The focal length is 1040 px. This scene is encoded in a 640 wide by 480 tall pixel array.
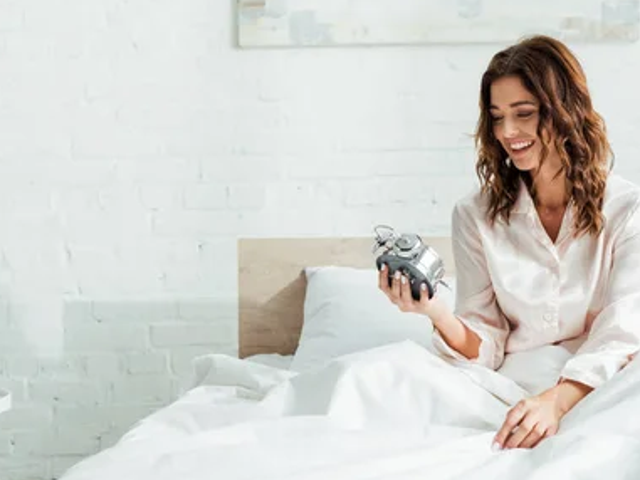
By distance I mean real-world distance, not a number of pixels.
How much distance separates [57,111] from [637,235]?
5.57 feet

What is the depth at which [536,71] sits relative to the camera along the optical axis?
192 centimetres

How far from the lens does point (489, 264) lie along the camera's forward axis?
202 cm

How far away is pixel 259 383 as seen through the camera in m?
2.00

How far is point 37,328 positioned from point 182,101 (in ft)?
2.48

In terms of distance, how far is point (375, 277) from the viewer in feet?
8.75

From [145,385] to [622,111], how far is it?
5.00ft

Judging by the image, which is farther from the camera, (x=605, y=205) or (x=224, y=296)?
(x=224, y=296)

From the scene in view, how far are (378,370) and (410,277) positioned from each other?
245mm

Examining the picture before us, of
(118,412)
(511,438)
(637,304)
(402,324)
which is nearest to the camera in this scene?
(511,438)

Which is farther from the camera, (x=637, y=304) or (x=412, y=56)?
(x=412, y=56)

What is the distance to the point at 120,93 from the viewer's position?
2.90 metres

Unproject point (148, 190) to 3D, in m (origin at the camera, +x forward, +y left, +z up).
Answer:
(2.91, 0.48, 0.14)

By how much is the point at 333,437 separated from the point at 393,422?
246 millimetres

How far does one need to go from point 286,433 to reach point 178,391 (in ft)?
5.25

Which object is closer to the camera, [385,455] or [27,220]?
[385,455]

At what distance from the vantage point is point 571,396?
172 cm

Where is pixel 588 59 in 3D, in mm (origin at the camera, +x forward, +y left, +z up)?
(2825, -738, 495)

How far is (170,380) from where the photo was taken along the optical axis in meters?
2.93

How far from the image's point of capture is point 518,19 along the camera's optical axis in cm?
281

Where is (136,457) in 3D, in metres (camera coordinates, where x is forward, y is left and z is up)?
(1.32, 0.23, -0.27)

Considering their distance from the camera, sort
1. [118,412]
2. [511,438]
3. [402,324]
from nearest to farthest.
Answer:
1. [511,438]
2. [402,324]
3. [118,412]

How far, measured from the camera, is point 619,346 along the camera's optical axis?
1799 millimetres
